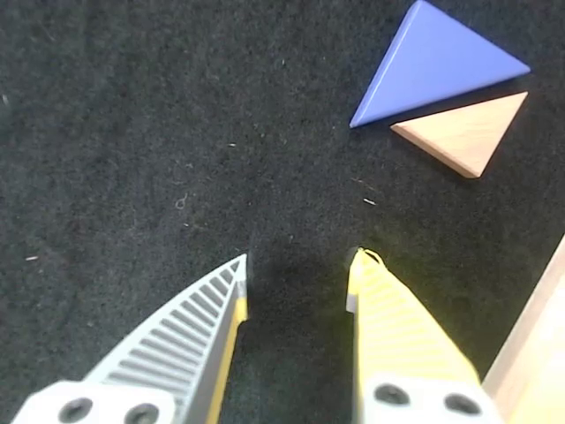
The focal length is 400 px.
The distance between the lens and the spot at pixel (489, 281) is 150mm.
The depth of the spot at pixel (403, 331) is 93mm.
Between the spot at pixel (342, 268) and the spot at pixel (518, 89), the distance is 92mm.
